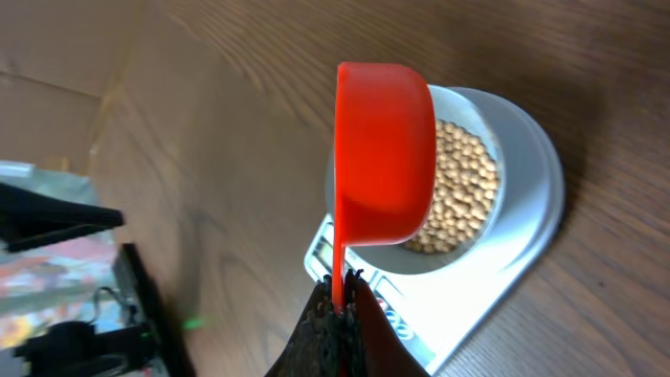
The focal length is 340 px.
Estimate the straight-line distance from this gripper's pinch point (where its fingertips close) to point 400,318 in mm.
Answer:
196

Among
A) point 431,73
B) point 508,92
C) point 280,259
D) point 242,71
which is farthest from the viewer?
point 242,71

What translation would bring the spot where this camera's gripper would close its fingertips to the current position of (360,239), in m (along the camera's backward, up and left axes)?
(0.002, 0.020, -0.008)

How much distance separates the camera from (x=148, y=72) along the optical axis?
676mm

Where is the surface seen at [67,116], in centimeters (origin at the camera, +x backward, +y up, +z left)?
(-77.0, 15.9, 60.5)

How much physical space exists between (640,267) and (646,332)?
0.037 meters

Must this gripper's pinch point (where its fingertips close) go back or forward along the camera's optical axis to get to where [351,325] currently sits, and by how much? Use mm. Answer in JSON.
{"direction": "back", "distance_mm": 25}

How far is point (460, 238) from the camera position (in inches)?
8.78

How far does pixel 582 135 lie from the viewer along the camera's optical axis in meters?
0.225

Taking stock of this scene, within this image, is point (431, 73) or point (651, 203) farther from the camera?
point (431, 73)

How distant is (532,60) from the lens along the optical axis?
0.248 meters

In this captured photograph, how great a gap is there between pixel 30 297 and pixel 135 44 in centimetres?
79.4

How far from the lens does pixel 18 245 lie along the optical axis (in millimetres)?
221

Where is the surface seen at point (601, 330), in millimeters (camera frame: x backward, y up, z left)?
(-208, -89, -167)

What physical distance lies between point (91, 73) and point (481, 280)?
0.876 metres

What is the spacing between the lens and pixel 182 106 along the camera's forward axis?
571 mm

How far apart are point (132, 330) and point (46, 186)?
57.4 cm

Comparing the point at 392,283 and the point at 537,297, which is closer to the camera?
the point at 537,297

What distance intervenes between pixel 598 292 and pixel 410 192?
0.654 ft

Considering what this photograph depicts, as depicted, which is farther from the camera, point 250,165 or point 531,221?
point 250,165

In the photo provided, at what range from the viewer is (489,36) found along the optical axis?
0.269m

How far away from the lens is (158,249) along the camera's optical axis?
22.45 inches

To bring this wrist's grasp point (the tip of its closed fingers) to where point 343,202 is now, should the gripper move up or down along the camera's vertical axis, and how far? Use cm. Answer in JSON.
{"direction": "up", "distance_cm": 3.1}

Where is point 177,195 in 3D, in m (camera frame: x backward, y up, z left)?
(-0.549, -0.014, 0.250)

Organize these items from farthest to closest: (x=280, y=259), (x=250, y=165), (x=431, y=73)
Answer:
1. (x=250, y=165)
2. (x=280, y=259)
3. (x=431, y=73)

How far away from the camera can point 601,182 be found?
0.216 metres

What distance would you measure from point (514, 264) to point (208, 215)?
15.68 inches
